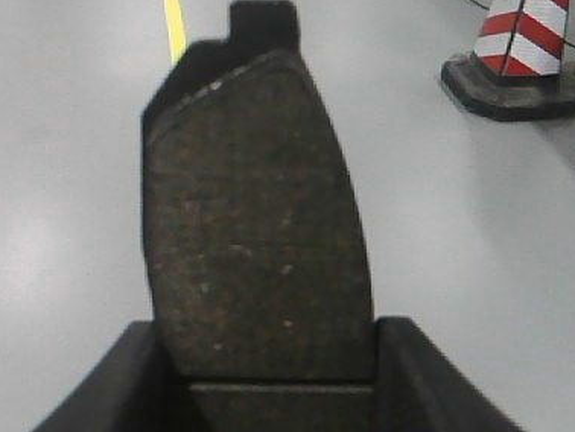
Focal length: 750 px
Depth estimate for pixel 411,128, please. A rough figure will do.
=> 2.2 m
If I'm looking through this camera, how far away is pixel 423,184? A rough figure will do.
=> 1.9 m
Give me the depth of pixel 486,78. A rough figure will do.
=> 2.3 m
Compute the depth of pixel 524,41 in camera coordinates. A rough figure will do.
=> 2.2 m
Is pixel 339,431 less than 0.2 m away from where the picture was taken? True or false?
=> true
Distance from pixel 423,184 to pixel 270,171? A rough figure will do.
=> 1.8 m
